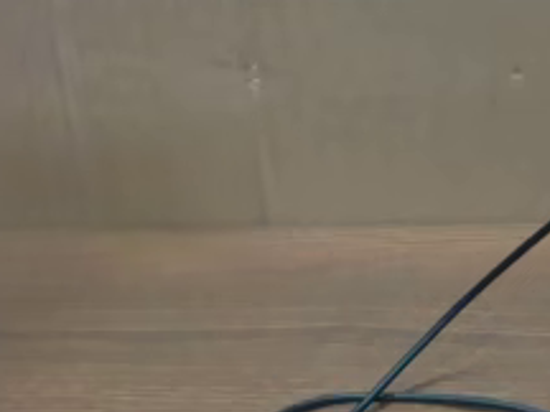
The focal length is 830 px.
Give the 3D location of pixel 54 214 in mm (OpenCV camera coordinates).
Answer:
(-175, 9, 711)

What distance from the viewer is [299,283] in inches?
22.11

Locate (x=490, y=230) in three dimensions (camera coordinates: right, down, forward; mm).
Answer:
(162, 18, 605)

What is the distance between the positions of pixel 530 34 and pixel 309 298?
0.784 feet

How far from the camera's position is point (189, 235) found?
0.665 metres

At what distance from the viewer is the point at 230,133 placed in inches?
25.45

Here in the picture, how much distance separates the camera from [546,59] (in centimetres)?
56.7

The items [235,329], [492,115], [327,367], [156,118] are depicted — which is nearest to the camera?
[327,367]

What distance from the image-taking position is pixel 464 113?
59.5 centimetres

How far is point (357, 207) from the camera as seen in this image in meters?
0.643

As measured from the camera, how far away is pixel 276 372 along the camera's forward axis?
1.520ft

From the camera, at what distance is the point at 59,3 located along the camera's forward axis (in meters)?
0.643

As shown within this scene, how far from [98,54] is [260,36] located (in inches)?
4.95

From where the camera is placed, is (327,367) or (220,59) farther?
(220,59)

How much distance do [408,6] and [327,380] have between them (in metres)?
0.275

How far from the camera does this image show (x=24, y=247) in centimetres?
67.4

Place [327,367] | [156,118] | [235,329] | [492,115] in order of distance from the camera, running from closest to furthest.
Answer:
[327,367] → [235,329] → [492,115] → [156,118]

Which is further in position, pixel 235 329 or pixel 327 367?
pixel 235 329

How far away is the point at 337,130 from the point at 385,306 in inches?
6.40

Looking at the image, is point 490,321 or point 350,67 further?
point 350,67

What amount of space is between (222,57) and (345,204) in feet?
0.466

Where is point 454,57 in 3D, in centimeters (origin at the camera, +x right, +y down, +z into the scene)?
(12.9, -10.6, 58.3)

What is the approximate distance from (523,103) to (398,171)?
0.106m
